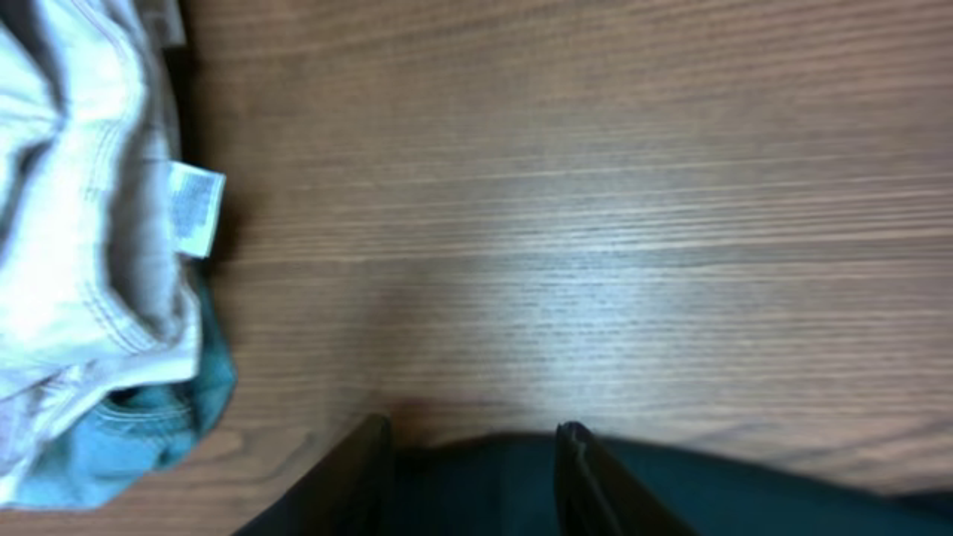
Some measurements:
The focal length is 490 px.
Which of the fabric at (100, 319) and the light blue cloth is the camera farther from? light blue cloth
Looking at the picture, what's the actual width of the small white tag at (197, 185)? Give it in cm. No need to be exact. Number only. 2
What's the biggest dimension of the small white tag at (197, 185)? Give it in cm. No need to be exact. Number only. 4
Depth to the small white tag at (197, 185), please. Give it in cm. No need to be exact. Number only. 21
